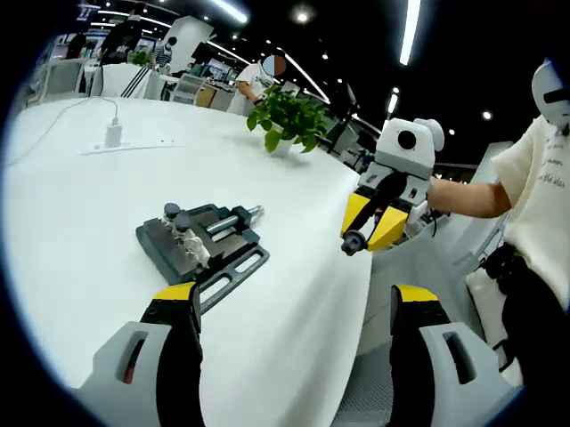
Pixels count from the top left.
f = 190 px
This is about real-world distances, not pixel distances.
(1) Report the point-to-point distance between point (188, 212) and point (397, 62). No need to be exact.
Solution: 163 inches
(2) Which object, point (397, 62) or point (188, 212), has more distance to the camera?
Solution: point (397, 62)
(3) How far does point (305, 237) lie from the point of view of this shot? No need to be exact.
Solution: 15 inches
